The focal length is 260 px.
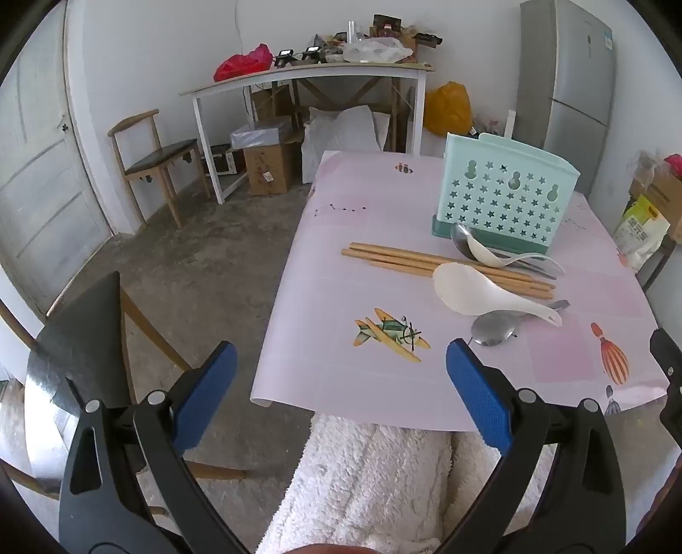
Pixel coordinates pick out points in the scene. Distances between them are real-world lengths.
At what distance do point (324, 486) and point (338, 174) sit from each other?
19.59 inches

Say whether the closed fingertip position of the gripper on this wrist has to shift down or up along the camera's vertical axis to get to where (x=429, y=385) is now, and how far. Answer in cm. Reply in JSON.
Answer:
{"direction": "down", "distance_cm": 6.0}

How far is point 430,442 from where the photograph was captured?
0.566ft

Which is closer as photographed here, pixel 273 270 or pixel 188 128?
pixel 273 270

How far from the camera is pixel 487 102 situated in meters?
1.58

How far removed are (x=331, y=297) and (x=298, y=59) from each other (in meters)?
1.63

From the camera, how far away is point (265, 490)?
0.45m

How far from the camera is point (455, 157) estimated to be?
10.16 inches

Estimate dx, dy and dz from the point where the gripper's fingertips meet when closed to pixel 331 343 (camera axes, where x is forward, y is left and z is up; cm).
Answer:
(9.8, 0.9, -3.0)

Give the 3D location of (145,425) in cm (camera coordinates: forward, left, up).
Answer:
(4.7, 5.4, -4.2)

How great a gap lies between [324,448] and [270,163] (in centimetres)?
142.4

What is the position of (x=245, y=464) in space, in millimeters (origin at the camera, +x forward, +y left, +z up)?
(497, 246, -491)

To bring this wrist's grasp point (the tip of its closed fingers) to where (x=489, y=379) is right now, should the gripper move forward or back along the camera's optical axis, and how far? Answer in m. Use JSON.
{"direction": "back", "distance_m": 0.057}

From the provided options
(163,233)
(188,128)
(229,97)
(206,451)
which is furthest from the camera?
(229,97)

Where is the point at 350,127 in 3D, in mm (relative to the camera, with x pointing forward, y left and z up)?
(1408, -51, 866)

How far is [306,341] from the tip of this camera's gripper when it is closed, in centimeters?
10.9

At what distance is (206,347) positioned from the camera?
0.74 meters

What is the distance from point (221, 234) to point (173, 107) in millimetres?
1160

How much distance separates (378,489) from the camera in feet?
0.48

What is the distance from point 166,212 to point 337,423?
1784 mm

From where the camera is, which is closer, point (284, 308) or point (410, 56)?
point (284, 308)

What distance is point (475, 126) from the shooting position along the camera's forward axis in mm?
1597

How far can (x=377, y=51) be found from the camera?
0.78 meters

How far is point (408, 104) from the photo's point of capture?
5.032 feet

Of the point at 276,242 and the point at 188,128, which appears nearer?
the point at 276,242

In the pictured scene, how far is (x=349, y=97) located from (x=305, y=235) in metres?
1.85

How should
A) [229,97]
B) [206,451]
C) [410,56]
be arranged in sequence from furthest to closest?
[229,97]
[410,56]
[206,451]
